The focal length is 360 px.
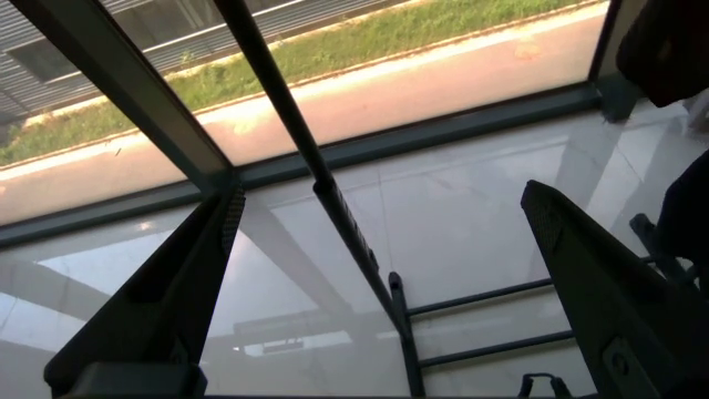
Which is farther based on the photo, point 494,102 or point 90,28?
point 494,102

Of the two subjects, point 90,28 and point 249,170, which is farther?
point 249,170

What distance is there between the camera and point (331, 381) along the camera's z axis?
852 mm

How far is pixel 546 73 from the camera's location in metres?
1.158

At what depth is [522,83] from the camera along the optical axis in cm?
117.5

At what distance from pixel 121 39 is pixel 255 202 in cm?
56.7

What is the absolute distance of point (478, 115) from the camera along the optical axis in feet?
3.860

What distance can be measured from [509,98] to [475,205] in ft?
1.401

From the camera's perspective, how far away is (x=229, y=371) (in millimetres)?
907

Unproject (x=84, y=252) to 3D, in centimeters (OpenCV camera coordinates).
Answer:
(-90.4, 17.6, 121.5)

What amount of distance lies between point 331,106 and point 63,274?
3.409ft

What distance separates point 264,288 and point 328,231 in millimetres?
245

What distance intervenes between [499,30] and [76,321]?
153.3cm

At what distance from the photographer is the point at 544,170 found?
40.70 inches

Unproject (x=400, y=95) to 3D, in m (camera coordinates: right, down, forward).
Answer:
(0.161, -0.351, 1.222)

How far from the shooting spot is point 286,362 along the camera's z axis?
893mm

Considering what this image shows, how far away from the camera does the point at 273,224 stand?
1.129 metres

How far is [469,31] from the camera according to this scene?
109.3 centimetres

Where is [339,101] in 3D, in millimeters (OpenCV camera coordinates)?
(-44, -332, 1219)

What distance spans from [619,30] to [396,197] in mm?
726
